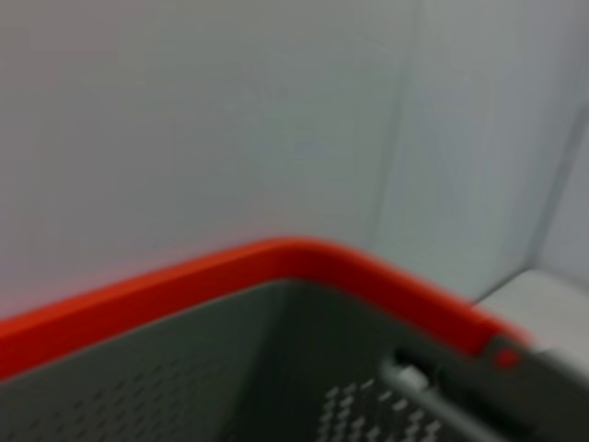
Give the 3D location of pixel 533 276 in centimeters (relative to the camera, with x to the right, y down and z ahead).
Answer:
(30.1, 6.4, 69.7)

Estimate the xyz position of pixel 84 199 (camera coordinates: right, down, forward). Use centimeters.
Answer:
(-7.9, -1.0, 21.9)

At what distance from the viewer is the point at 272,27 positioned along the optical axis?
0.248m

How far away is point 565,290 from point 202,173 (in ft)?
1.873

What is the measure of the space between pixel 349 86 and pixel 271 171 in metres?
0.065

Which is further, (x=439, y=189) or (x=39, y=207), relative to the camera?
(x=439, y=189)

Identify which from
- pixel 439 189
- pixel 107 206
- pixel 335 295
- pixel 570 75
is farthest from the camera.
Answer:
pixel 570 75

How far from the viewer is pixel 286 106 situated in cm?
27.6

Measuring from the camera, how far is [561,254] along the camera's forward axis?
701 mm

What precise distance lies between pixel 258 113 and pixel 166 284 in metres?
0.091

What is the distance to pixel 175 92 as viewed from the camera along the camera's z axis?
227mm

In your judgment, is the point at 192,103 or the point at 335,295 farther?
the point at 335,295

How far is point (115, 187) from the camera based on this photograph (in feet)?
0.743

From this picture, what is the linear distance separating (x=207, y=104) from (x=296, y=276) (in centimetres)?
11.5

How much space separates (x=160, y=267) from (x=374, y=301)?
0.371ft

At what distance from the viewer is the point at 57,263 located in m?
0.223

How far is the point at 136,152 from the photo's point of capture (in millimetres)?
226

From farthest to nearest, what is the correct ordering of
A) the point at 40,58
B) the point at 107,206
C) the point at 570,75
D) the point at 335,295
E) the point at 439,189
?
the point at 570,75
the point at 439,189
the point at 335,295
the point at 107,206
the point at 40,58

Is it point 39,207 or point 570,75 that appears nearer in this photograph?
point 39,207

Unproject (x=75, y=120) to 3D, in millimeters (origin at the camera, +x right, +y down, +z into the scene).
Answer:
(-76, -37, 202)

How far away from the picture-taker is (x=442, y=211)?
0.462m

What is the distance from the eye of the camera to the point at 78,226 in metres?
0.223

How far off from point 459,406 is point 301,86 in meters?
0.186
